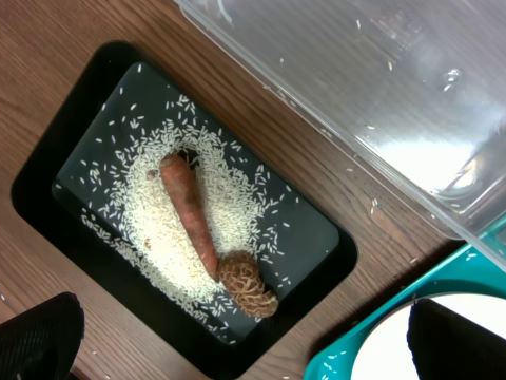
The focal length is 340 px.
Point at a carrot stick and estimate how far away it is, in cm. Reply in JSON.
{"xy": [174, 168], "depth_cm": 29.6}
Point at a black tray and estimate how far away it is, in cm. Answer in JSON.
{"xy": [52, 198], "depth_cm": 34.6}
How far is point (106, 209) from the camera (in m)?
0.338
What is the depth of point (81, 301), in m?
0.366
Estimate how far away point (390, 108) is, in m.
0.280
